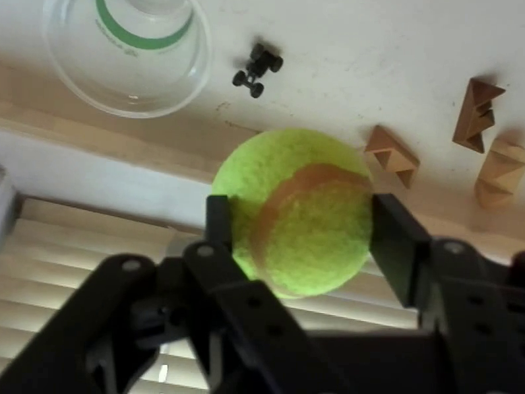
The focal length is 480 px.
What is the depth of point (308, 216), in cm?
15.3
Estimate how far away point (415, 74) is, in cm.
39.3
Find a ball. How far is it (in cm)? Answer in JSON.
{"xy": [292, 177], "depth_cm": 15.5}
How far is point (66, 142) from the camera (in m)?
0.366
